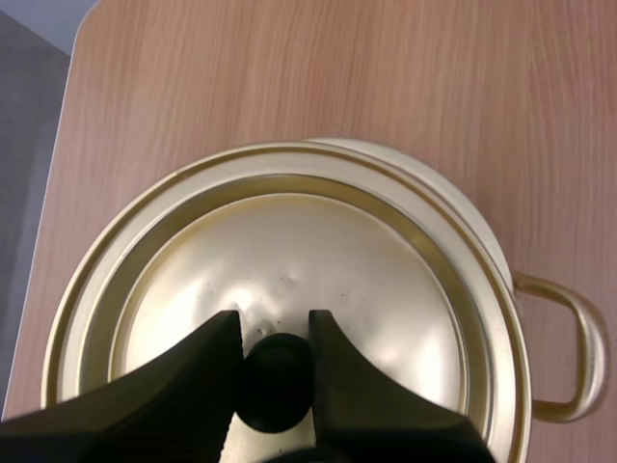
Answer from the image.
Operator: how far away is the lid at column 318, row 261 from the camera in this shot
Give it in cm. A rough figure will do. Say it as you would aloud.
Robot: fifteen centimetres
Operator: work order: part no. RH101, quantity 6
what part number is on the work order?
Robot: the part number is RH101.
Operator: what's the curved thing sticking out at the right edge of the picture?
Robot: a gold-coloured metal handle
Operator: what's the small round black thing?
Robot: the knob on a lid
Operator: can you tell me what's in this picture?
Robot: a gripper is at the black knob of a round gold-coloured metal lid, on a pot with a side handle that sits on a wood-grain table.
